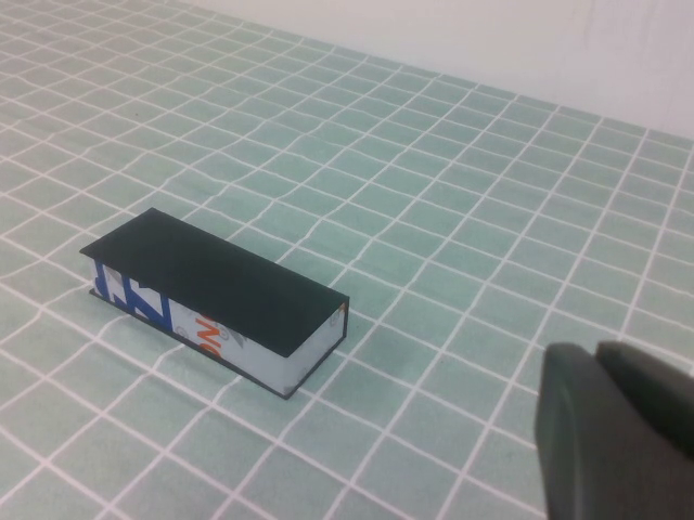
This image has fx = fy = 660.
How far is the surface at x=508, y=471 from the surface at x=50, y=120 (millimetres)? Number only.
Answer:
545
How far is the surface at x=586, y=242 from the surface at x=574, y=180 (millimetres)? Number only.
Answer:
101
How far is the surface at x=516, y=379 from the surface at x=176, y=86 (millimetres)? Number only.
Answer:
516
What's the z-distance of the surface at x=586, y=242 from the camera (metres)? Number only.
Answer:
0.556
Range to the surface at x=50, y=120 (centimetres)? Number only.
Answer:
65.6
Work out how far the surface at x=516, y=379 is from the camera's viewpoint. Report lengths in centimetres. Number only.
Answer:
42.9
